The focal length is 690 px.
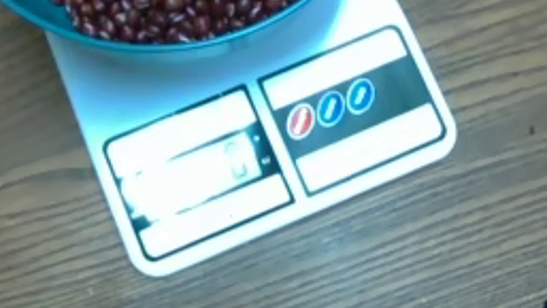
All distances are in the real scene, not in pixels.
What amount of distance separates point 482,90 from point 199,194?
0.141m

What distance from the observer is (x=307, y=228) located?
1.029 feet

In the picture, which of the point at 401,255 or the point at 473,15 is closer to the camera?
the point at 401,255

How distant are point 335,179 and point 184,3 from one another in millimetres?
100

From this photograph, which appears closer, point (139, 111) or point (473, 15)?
point (139, 111)

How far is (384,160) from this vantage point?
12.05 inches

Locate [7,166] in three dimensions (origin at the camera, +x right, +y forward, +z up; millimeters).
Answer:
(-123, 313, -6)

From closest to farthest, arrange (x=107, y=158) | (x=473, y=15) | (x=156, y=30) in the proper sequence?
(x=156, y=30)
(x=107, y=158)
(x=473, y=15)

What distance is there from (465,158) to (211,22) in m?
0.135

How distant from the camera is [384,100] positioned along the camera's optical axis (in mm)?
308

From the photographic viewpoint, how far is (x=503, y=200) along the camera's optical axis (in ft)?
1.049

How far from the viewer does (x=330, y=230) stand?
12.36 inches

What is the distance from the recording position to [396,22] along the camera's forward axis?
1.022 ft

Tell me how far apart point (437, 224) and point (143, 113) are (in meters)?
0.138

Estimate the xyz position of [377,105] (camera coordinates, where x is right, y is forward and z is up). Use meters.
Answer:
(0.045, 0.307, 0.022)

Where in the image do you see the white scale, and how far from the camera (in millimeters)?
(354, 105), 306 millimeters

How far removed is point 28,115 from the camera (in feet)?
1.043

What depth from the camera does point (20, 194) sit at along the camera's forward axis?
0.311 m
